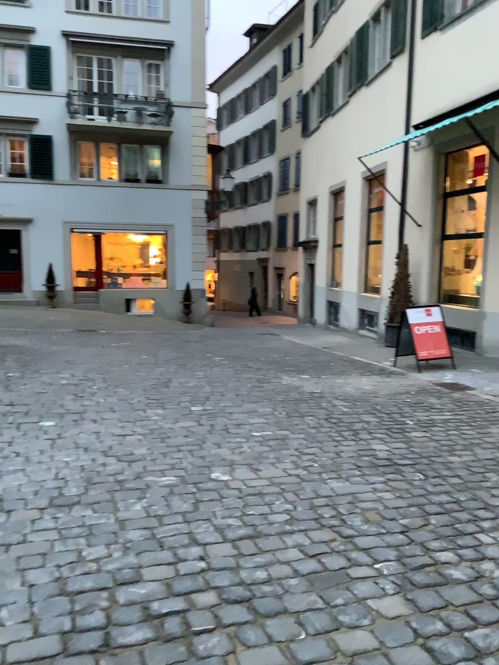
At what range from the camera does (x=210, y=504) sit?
10.1 ft

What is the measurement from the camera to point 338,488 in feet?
11.1

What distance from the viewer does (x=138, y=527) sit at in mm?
2736

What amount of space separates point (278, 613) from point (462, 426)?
3286mm

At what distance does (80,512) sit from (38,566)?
551 mm

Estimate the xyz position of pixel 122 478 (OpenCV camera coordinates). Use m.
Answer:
(-0.77, 0.94, 3.38)

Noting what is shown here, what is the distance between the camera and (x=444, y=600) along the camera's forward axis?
88.0 inches

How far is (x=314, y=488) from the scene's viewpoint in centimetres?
337

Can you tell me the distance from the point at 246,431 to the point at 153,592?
7.81 ft

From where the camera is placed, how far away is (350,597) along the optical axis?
87.3 inches

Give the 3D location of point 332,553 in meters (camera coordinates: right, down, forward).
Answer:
(0.39, 1.06, 2.56)

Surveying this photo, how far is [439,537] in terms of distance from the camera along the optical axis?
2.77 m

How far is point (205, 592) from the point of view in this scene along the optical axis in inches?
86.6

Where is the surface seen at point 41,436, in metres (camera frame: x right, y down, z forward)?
(-1.53, 0.82, 4.09)

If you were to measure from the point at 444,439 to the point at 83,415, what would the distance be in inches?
118

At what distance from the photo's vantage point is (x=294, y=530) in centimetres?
279
